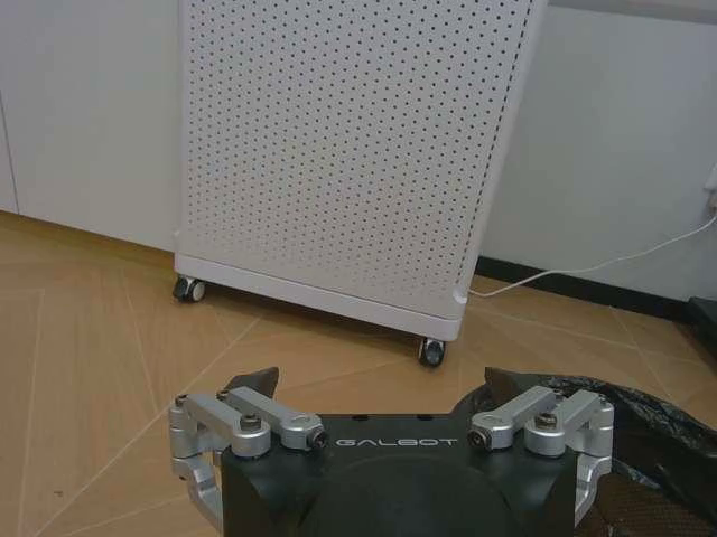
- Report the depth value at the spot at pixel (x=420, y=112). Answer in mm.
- 642 millimetres.
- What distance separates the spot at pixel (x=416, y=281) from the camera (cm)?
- 73.7 centimetres.
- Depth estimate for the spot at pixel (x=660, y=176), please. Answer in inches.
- 41.7 inches.
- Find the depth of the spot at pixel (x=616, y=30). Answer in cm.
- 97.9 centimetres.
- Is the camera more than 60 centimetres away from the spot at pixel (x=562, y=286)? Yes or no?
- Yes.
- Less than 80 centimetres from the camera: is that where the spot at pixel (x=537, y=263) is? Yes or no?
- No.
